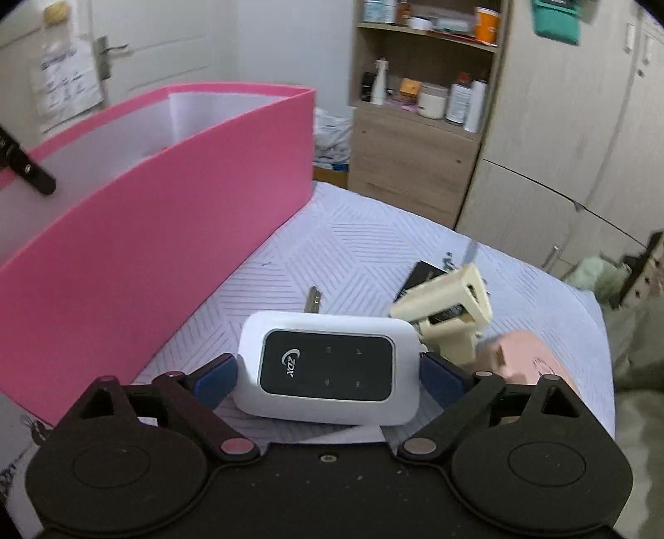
Tell me whether point (x=168, y=105) is closer to the camera than point (x=143, y=222). Answer: No.
How far from point (x=333, y=326) is point (x=168, y=105)? Tell me briefly. Answer: The real-world distance between point (x=168, y=105) and point (x=333, y=326) is approximately 13.0 inches.
Point (x=418, y=144): how much farther than point (x=167, y=460)? Tell me briefly. Answer: The depth of point (x=418, y=144) exceeds that of point (x=167, y=460) by 33.4 inches.
Please compare point (x=417, y=294) and point (x=533, y=90) and say which is nearer to the camera. Tell me briefly. Answer: Of point (x=533, y=90) and point (x=417, y=294), the one nearer the lens is point (x=417, y=294).
